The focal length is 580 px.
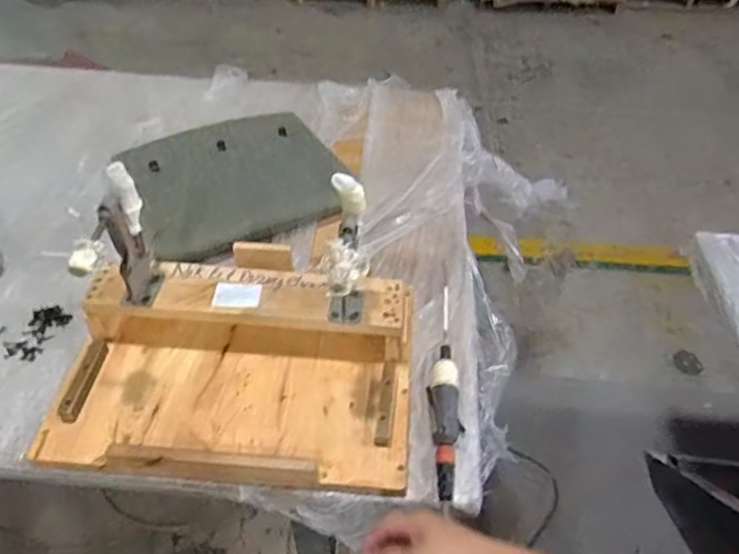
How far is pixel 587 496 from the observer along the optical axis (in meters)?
1.764

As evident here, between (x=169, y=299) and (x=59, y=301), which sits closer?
(x=169, y=299)

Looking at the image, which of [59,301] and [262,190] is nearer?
[59,301]

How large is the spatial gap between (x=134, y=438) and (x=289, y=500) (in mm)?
237

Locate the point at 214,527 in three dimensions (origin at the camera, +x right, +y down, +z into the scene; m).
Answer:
(-0.401, 0.650, 1.500)

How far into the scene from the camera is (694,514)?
4.559ft

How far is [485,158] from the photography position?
139.9 centimetres

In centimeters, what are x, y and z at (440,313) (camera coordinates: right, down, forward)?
(12.8, 6.5, 103.4)

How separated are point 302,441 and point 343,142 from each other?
813 mm

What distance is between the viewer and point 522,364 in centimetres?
190.2

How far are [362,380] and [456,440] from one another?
0.560 feet

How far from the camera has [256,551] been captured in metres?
1.457

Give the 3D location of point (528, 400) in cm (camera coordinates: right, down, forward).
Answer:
(52.0, 40.2, 188.7)

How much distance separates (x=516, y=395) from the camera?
1887 millimetres

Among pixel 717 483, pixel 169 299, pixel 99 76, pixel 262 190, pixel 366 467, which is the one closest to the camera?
pixel 366 467

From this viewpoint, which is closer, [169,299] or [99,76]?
[169,299]

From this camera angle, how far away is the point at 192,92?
5.163 ft

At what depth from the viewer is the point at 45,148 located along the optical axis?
139.6cm

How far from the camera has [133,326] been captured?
0.946 metres

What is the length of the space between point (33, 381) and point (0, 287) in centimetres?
24.1

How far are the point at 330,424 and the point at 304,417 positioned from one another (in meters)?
0.041

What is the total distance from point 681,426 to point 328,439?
45.08 inches

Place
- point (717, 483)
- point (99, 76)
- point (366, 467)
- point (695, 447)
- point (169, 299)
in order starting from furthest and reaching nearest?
point (99, 76), point (695, 447), point (717, 483), point (169, 299), point (366, 467)
